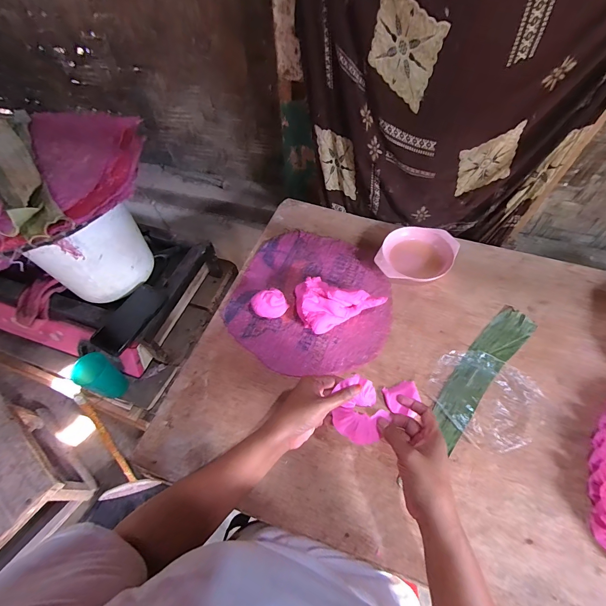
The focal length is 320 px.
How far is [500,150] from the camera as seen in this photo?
1.909ft

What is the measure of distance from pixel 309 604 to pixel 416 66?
0.711 metres

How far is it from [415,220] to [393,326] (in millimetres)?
294

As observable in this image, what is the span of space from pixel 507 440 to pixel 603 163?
62.4cm

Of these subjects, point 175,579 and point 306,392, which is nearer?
point 175,579

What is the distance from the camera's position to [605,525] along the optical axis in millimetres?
436

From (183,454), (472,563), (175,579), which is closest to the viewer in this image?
(175,579)

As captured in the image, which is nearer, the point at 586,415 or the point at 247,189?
the point at 586,415

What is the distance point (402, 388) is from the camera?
0.541 metres

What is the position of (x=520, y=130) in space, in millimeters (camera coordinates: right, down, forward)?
(375, -298, 546)

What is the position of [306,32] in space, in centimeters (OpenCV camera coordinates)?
(0.5, -45.6, 53.3)

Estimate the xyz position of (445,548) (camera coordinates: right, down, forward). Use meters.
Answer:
(0.147, 0.255, 0.328)

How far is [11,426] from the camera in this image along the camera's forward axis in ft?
3.816

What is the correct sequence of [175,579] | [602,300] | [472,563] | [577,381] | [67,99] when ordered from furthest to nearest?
[67,99] → [602,300] → [577,381] → [472,563] → [175,579]

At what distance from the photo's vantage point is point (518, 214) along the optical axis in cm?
65.6

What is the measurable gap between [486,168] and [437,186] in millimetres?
92

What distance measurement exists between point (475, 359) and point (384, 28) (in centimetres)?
56.4

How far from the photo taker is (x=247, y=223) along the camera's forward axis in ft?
3.313

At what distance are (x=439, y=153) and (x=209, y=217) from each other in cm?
70.9

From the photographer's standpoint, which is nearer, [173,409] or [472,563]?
[472,563]

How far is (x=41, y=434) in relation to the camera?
4.665 ft

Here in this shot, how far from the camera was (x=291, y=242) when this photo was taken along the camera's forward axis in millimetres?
732

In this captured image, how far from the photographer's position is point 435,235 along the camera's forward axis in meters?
0.705
